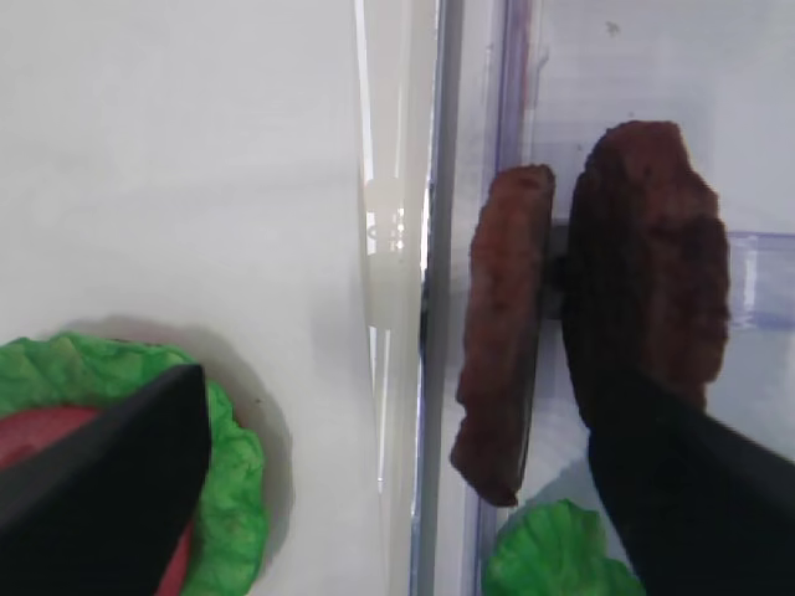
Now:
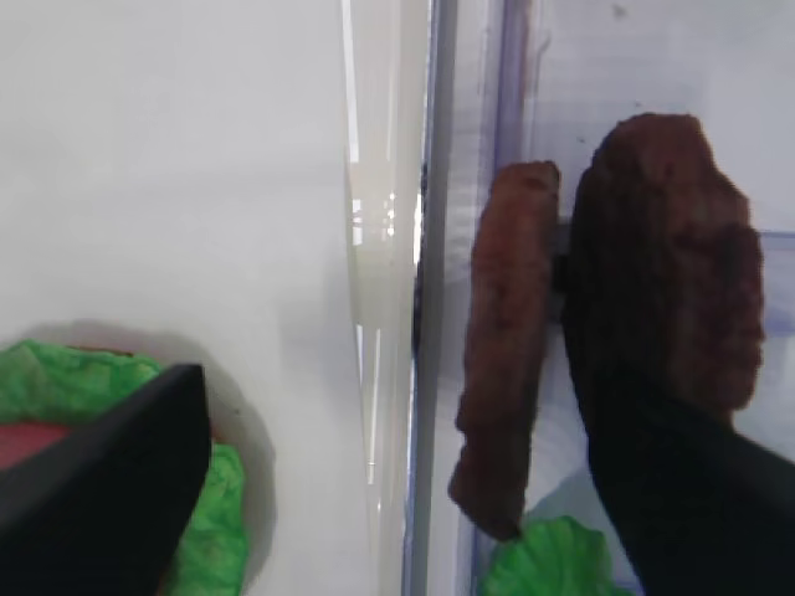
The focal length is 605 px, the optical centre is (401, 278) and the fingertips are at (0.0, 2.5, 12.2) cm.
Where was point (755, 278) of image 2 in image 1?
[721, 263]
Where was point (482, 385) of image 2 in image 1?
[479, 361]
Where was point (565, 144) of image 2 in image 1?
[564, 152]
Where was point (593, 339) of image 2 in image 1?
[586, 329]
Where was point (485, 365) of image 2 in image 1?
[482, 343]
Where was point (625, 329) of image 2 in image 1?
[612, 316]
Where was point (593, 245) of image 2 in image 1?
[586, 243]
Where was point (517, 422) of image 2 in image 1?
[511, 394]
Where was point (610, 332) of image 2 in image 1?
[600, 320]
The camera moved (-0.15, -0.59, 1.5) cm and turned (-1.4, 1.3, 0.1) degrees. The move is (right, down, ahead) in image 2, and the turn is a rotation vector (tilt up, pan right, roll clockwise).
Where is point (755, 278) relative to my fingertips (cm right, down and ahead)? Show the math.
Match in image 1: (721, 263)
Lens distortion: small
Without the rotation = (721, 263) rotated by (1.4, -1.3, -0.1) degrees = (704, 248)
Shift in x = 704 - 755 = -51 px
Pixels from centre = 704 - 401 = 303 px
Depth = (focal length * move right - pixels from centre * move ahead) / shift = (605 * (-0.15) - 303 * 1.5) / (-51) = (-90.75 - 454.5) / (-51) = -545.25 / (-51) = 10.7 cm
Right of the camera = (x - centre x) * depth / focal length = (755 - 401) * 10.7 / 605 = 6.3 cm
Down from the camera = (y - centre y) * depth / focal length = (278 - 278) * 10.7 / 605 = 0.0 cm
From the fingertips = (right, down, depth) - fingertips = (6.3, 0.0, 10.7) - (0.0, 2.5, 12.2) = (6.3, -2.5, -1.5) cm
Would the fingertips close on that exact spot? no
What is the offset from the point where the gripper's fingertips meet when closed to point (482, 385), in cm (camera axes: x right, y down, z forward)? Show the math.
Match in image 1: (479, 361)
Lens distortion: small
Without the rotation = (479, 361) rotated by (1.4, -1.3, -0.1) degrees = (465, 346)
Shift in y = 346 - 385 = -39 px
Pixels from centre = 346 - 278 = 68 px
Depth = (focal length * move down - pixels from centre * move ahead) / shift = (605 * (-0.59) - 68 * 1.5) / (-39) = (-356.95 - 102) / (-39) = -458.95 / (-39) = 11.8 cm
Right of the camera = (x - centre x) * depth / focal length = (482 - 401) * 11.8 / 605 = 1.6 cm
Down from the camera = (y - centre y) * depth / focal length = (385 - 278) * 11.8 / 605 = 2.1 cm
From the fingertips = (right, down, depth) - fingertips = (1.6, 2.1, 11.8) - (0.0, 2.5, 12.2) = (1.6, -0.4, -0.4) cm
Would the fingertips close on that exact spot? yes
